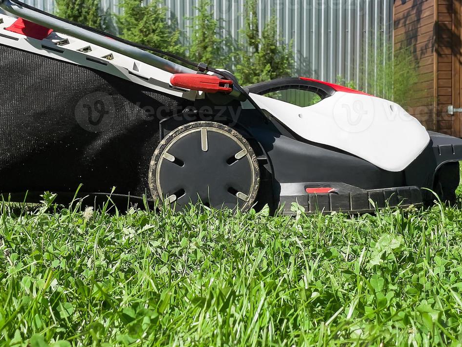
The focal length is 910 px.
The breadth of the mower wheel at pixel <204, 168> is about 0.7 feet.
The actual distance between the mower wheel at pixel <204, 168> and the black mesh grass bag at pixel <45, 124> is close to 1.1 feet.
